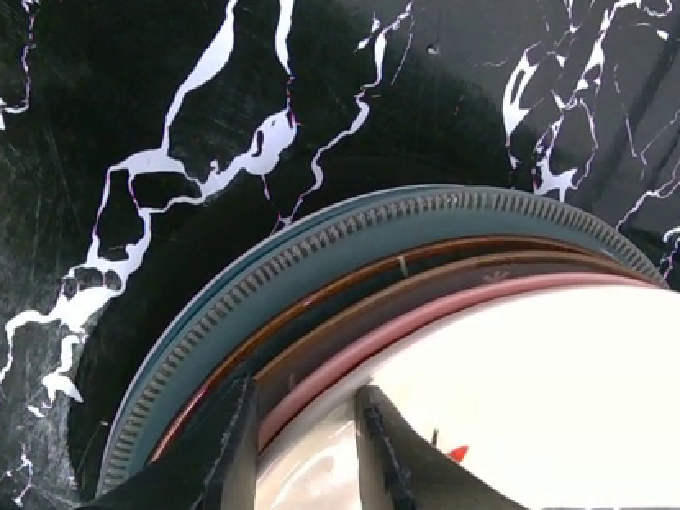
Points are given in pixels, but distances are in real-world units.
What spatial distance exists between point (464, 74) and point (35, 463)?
18.2 cm

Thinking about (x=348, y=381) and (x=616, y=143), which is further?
(x=616, y=143)

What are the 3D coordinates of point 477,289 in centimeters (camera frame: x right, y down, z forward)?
(3.3, 0.9, 15.6)

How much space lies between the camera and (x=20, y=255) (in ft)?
0.559

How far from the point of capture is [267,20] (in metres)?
0.180

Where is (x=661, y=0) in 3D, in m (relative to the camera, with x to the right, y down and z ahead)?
(0.113, -0.089, 0.236)

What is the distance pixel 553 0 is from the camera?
0.217 meters

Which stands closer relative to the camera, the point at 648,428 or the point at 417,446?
the point at 417,446

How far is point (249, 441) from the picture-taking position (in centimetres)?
11.5

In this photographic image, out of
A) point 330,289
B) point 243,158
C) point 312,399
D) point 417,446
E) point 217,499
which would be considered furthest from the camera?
point 243,158

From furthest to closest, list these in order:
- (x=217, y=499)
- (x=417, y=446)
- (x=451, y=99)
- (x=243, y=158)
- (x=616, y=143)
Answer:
(x=616, y=143)
(x=451, y=99)
(x=243, y=158)
(x=417, y=446)
(x=217, y=499)

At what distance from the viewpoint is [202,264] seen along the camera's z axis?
0.193m

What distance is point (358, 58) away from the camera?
194 millimetres

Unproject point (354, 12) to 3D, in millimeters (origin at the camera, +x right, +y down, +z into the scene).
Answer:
(4, -69, 190)

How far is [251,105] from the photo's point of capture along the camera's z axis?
185 mm

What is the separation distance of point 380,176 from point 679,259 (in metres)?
0.158

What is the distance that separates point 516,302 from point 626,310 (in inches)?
1.22

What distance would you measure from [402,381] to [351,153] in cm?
8.3

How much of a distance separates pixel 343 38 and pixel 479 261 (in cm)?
7.7

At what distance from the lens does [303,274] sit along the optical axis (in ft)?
0.554

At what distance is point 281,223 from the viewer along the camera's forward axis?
20.0 centimetres

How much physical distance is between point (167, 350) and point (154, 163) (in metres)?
0.052
